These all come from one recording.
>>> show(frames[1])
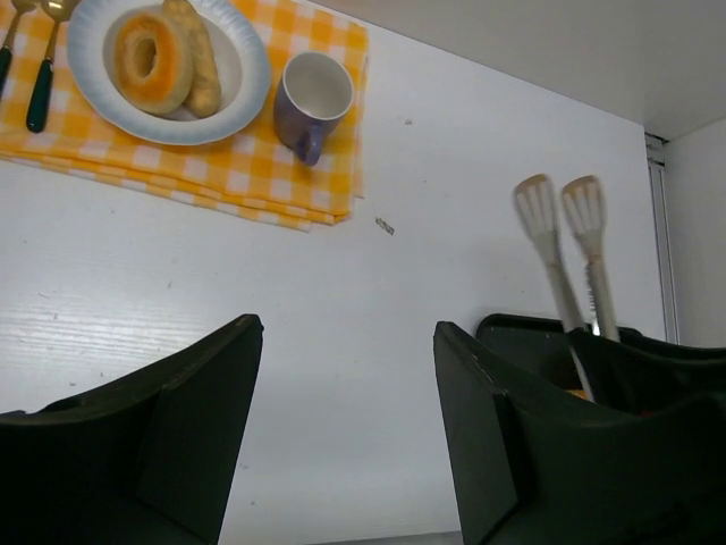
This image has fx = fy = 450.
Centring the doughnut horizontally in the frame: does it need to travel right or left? right
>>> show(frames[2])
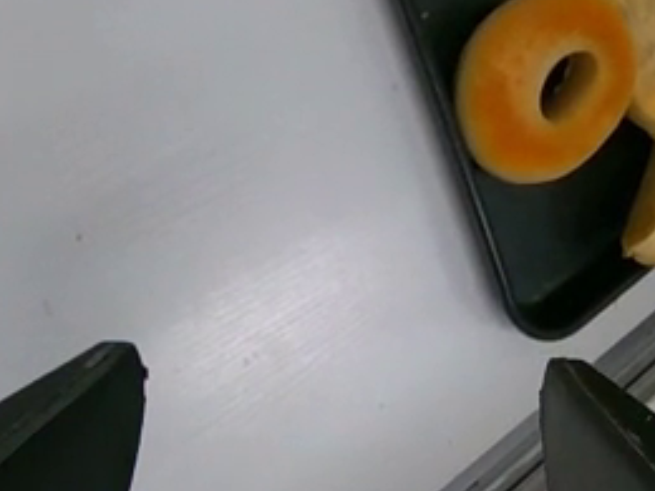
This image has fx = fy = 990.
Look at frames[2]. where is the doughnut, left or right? right
